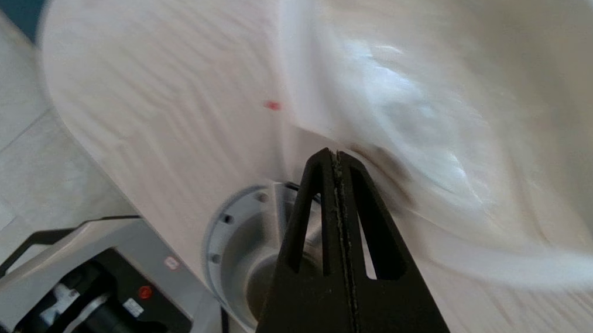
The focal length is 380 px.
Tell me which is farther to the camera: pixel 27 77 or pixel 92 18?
pixel 27 77

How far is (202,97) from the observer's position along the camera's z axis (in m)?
0.39

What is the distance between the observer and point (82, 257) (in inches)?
33.88

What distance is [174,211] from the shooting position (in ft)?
1.21

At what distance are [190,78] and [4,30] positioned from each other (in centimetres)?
117.4

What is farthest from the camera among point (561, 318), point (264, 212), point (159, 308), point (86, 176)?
point (86, 176)

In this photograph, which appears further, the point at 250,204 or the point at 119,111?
the point at 119,111

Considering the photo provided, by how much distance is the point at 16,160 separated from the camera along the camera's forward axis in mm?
1129

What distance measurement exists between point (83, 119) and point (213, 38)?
15.6 centimetres

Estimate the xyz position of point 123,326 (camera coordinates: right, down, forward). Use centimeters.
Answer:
(-40.4, 37.4, 86.7)

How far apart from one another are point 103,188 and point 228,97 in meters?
0.89

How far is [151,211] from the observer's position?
369 mm

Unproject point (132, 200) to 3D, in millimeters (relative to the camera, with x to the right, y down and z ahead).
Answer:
(-161, 34, 371)

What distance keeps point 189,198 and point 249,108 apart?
10.8 cm

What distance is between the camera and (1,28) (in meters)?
1.18

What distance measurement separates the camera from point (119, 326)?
2.847ft

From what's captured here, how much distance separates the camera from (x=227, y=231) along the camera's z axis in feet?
1.04
